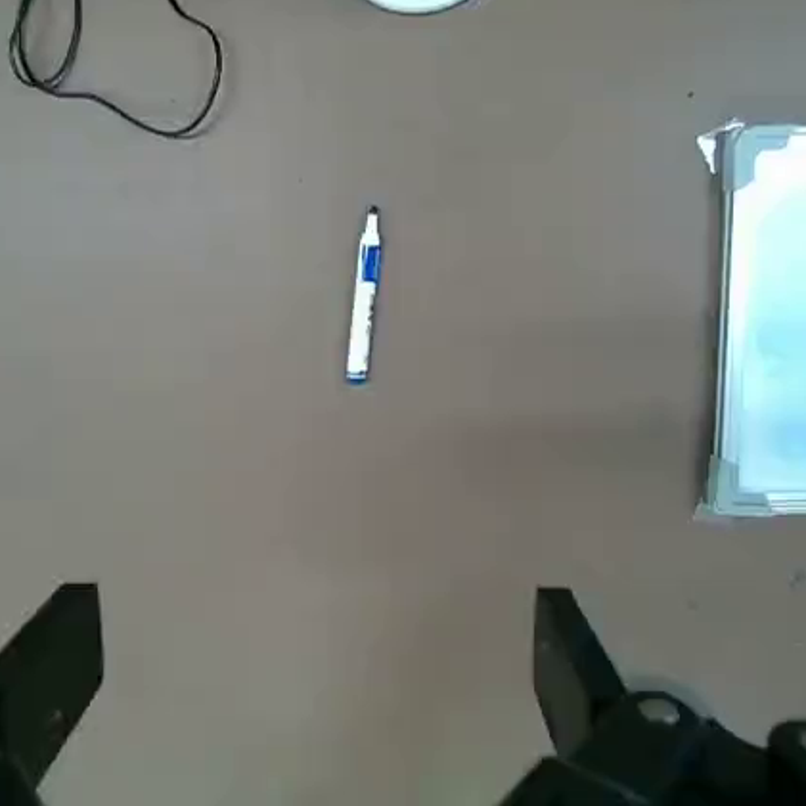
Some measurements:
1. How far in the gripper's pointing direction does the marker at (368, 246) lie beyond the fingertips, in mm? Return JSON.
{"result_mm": 429}
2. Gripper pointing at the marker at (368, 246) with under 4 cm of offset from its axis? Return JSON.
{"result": false}
